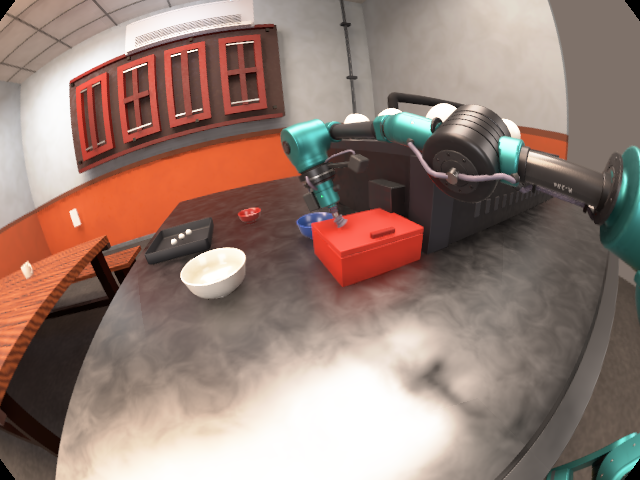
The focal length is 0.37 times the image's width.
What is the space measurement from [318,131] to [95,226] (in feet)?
15.127

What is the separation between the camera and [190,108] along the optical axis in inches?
99.36

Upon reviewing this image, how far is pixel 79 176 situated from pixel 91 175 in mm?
291

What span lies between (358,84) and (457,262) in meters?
4.308

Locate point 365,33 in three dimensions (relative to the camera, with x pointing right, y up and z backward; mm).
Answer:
(868, 3942, -3170)

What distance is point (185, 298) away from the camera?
39.5cm

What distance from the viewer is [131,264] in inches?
64.86

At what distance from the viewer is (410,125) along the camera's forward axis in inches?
9.66

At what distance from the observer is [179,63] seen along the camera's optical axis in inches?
89.38

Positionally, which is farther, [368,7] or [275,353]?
[368,7]

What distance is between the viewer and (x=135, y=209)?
3015 millimetres

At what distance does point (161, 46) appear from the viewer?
79.43 inches

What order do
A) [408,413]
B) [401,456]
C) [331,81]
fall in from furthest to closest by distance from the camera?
[331,81] > [408,413] > [401,456]

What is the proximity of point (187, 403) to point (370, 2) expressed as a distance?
5312 mm

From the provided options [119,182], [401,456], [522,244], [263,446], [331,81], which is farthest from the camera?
[331,81]

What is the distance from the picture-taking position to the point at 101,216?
2.763 metres

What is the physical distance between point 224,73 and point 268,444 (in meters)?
3.708

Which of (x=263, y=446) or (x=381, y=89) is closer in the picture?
(x=263, y=446)

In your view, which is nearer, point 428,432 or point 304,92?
point 428,432

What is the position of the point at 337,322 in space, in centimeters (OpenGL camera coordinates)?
(2.5, -11.9, -32.3)

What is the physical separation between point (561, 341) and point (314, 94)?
417.5 cm

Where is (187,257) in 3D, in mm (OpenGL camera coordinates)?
(-353, -47, -553)

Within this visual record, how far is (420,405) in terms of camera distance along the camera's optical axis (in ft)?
0.619
